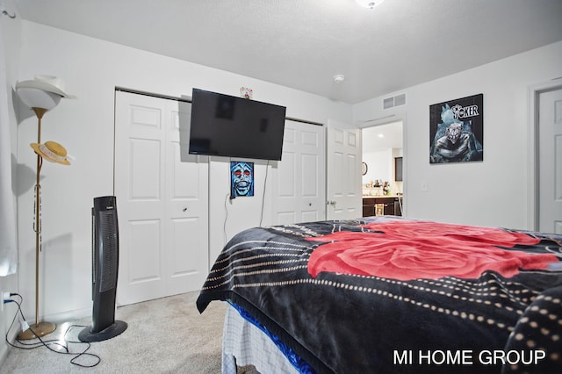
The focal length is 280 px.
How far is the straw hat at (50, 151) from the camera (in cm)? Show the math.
Edge pixels: (30, 145), (69, 157)
True size ≈ 30.2 cm
Apparent size = √((69 − 30)² + (157 − 145)²) = 41 px
Depth = focal length × true size / apparent size = 280 × 30.2 / 41 = 206.2 cm
